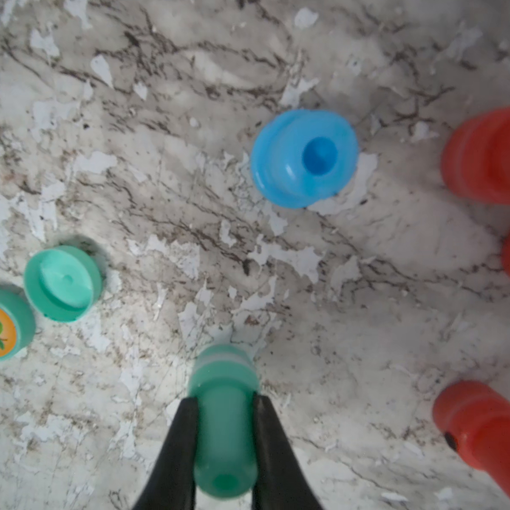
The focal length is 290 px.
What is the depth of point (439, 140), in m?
0.094
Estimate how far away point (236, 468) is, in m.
0.070
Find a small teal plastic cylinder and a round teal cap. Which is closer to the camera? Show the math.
Small teal plastic cylinder: pixel (225, 426), depth ≈ 7.8 cm
Round teal cap: pixel (60, 277), depth ≈ 11.0 cm
Compare the depths: 7.8 < 11.0
Closer to the camera: small teal plastic cylinder
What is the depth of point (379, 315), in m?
0.109
